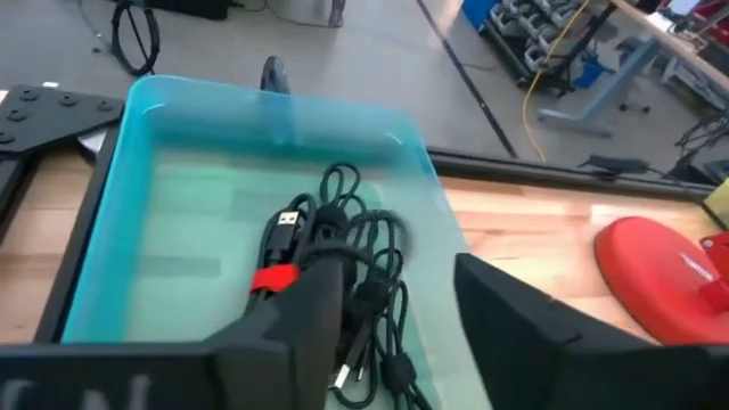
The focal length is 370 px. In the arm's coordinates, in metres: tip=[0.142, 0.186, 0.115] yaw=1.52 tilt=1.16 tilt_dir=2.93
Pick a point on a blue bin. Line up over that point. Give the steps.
Blue bin: pixel (171, 148)
Spot straight below the gripper: (306, 401)
Offset right in the picture ≈ -0.121 m
Offset up in the picture ≈ 0.151 m
Picture right, in the arm's axes = (cos(yaw), sin(yaw)) = (cos(1.52), sin(1.52)) = (0.051, 0.999)
Picture up, in the arm's axes = (-sin(yaw), cos(yaw)) = (-0.999, 0.051)
Move = offset right · picture right + offset up · picture up = -0.121 · (0.051, 0.999) + 0.151 · (-0.999, 0.051) = (-0.157, -0.113) m
Target = tip + move = (0.142, 0.186) + (-0.157, -0.113) = (-0.015, 0.073) m
Length of the move = √((-0.157)² + (-0.113)²) = 0.193 m
Already lined up (within 0.02 m)? 0.193 ≥ 0.02, so no
